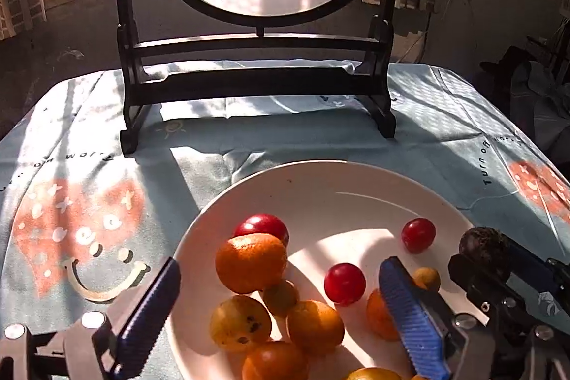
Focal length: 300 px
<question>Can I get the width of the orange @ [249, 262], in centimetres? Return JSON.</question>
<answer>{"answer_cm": 4.4}</answer>
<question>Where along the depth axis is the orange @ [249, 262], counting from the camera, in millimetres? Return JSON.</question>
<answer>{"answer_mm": 174}</answer>
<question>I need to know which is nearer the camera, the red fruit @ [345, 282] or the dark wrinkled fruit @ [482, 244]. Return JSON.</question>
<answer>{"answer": "dark wrinkled fruit"}</answer>
